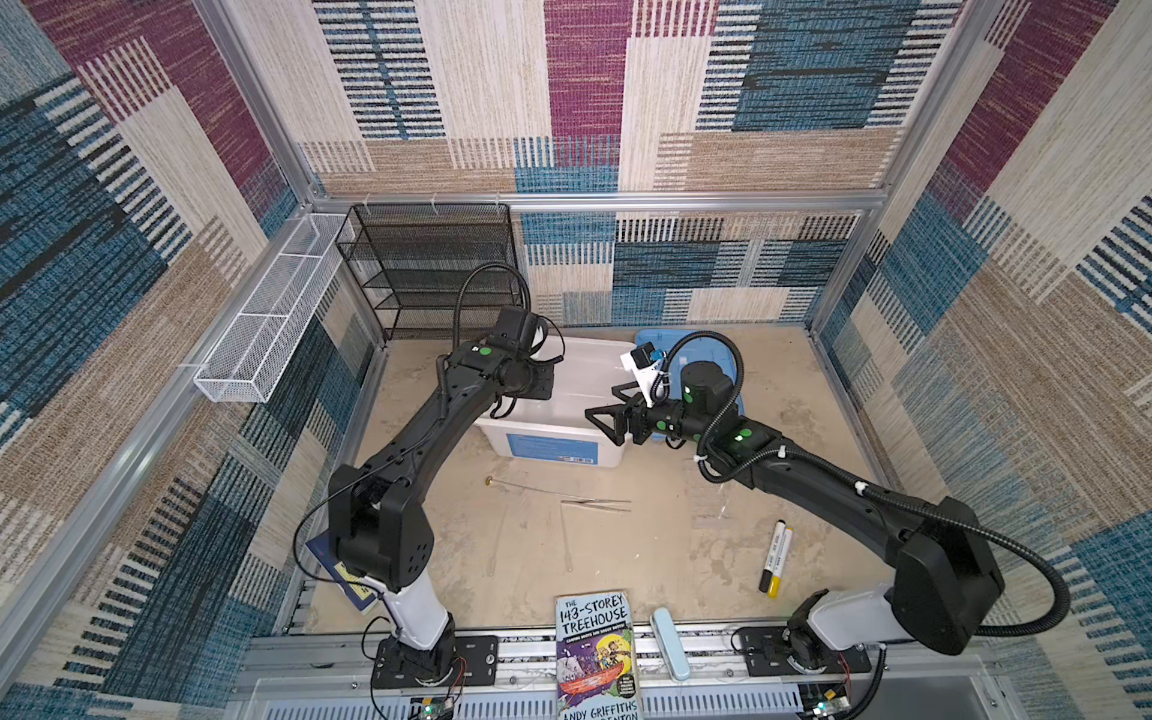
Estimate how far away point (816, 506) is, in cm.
53.3
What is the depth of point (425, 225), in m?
1.024
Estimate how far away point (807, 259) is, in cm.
113.7
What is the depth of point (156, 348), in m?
0.609
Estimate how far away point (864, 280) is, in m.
1.078
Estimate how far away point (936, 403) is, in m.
0.862
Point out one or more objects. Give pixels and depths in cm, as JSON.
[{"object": "clear test tube rack", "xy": [710, 510], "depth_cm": 89.4}, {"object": "metal tweezers", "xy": [587, 501], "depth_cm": 91.9}, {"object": "long metal spatula rod", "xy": [489, 480], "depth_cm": 94.8}, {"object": "black mesh shelf rack", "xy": [435, 271], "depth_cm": 112.3}, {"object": "treehouse paperback book", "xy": [597, 661], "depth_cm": 71.8}]
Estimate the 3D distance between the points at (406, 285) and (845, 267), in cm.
109.2
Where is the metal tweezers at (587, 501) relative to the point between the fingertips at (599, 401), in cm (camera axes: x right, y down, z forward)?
-1.8, 21.2, 14.6
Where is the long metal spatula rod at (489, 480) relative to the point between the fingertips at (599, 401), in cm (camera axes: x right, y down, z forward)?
-22.2, 17.7, 17.4
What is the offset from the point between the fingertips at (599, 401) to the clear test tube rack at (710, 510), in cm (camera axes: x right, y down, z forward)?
22.3, 22.2, 12.1
